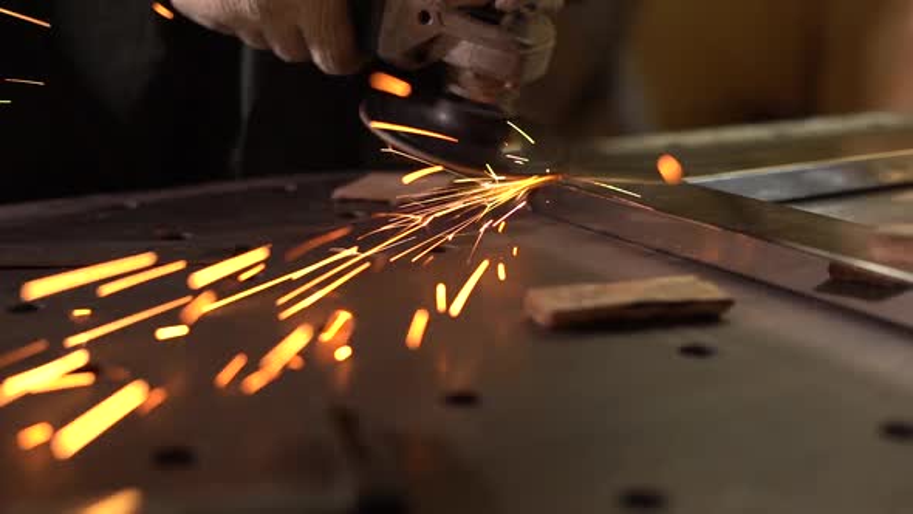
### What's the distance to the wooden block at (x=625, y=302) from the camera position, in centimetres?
88.7

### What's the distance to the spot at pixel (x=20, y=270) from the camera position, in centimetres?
99.4

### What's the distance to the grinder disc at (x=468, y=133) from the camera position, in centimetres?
101.5

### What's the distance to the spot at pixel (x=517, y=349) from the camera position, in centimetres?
86.8

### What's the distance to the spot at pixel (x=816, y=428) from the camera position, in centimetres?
78.5

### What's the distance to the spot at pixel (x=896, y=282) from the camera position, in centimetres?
89.2

